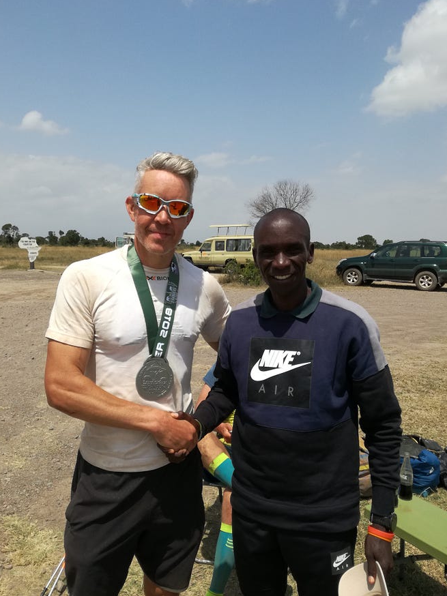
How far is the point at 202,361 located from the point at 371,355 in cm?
601

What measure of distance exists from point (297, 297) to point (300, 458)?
1.87 feet

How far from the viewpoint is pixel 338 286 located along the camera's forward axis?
1797 cm

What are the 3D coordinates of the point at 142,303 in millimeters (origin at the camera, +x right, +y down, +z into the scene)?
(-318, 20, 1848)

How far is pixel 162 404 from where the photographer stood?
73.2 inches

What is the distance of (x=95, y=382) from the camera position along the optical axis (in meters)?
1.87

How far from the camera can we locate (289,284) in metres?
1.73

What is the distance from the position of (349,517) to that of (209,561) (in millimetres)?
1751

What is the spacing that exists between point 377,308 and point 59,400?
1199cm

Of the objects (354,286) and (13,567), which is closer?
(13,567)

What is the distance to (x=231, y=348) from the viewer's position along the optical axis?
1.86 meters

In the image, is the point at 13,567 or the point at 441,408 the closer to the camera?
the point at 13,567

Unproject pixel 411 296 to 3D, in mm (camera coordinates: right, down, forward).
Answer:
(5998, -37, 15227)

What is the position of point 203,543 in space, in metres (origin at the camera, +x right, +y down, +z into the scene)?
(-0.14, 1.71, 3.33)

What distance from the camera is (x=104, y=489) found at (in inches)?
71.6

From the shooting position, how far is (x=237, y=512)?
181 centimetres

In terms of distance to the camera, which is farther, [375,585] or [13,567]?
[13,567]

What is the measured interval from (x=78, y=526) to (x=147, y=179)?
1388 millimetres

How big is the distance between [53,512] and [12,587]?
0.75 metres

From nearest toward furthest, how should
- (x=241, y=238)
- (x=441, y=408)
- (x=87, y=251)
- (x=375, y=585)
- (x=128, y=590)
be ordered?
(x=375, y=585) → (x=128, y=590) → (x=441, y=408) → (x=241, y=238) → (x=87, y=251)

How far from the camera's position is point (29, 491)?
3756 millimetres

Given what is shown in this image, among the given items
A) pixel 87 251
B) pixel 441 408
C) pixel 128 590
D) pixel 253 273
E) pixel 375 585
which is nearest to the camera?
pixel 375 585

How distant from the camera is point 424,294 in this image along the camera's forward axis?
16.1 meters
